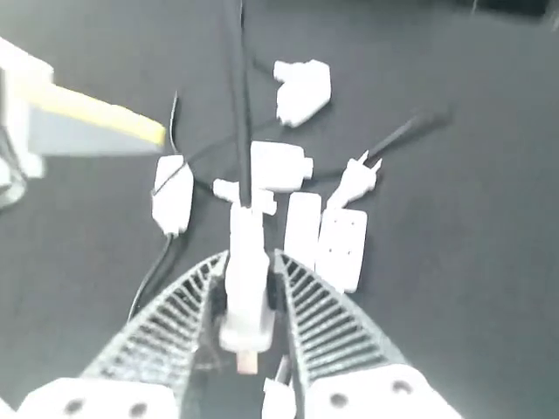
Q1. Please tell me the depth of the spot at (396,403) as seen from the camera. Roughly is fine.
A1. Approximately 7 centimeters

Q2. Find the depth of the spot at (161,405). Roughly is fine.
A2. Approximately 7 centimeters

Q3. How much farther away does the spot at (536,109) sit than the spot at (476,246)? Roughly is fine.
A3. Approximately 6 centimeters

